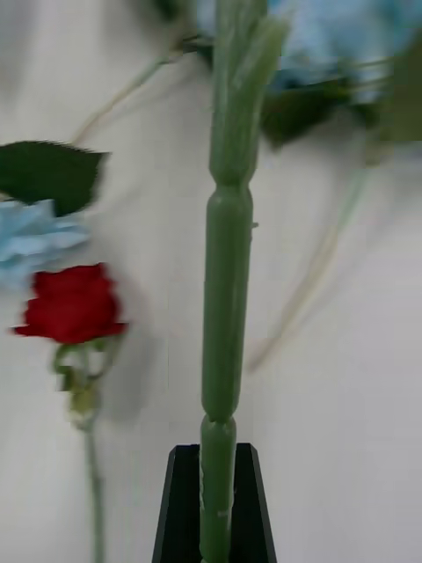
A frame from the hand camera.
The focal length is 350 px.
I want to know how far pixel (70, 301) is from the camera.

~27.4 cm

Find the distance between pixel (391, 515) and the camera.

~23.9 cm

For this image, determine the depth of pixel (321, 549).

~25.3 cm

Check: pixel (318, 274) nearer than 60 cm to camera? Answer yes or no.

Yes

distance pixel (120, 258) and pixel (391, 515)

~28.5 cm

Pixel (331, 514) from pixel (321, 549), distance?

~2.8 cm

